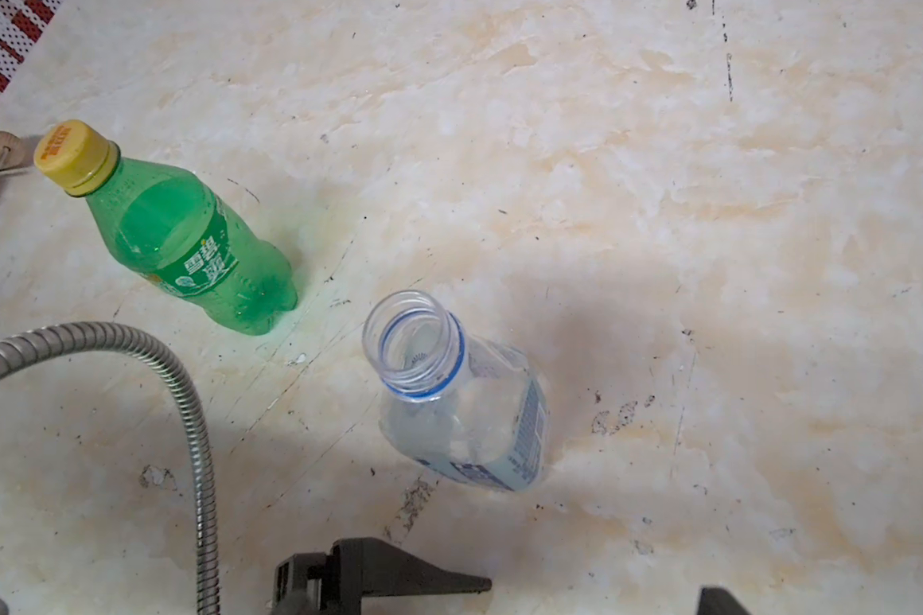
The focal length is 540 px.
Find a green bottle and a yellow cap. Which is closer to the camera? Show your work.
Green bottle: at (176, 235), depth ~ 29.6 cm
Yellow cap: at (75, 156), depth ~ 25.4 cm
Compare the depths: 25.4 < 29.6
Closer to the camera: yellow cap
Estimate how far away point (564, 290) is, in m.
0.348
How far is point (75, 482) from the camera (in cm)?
37.1
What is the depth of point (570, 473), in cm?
30.1
